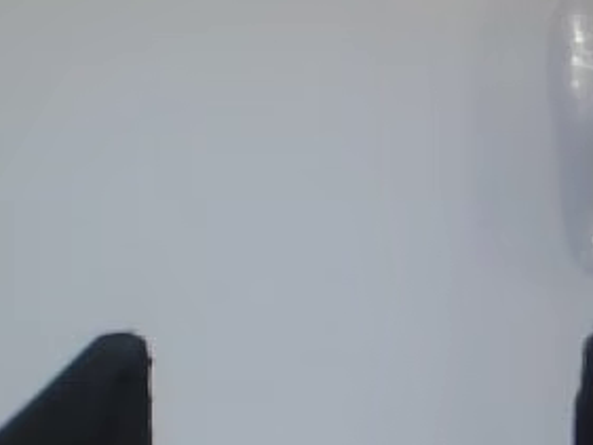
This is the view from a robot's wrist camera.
> does pixel (336, 226) exceed 800 mm in distance from the camera
Return JSON.
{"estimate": false}
> Depth reading at pixel (108, 218)? [mm] Return JSON.
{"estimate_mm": 409}
> Camera-to-pixel (178, 391) range? [mm] Return JSON.
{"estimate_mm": 366}
> Pixel (345, 102) — depth? [mm] Return JSON.
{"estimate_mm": 427}
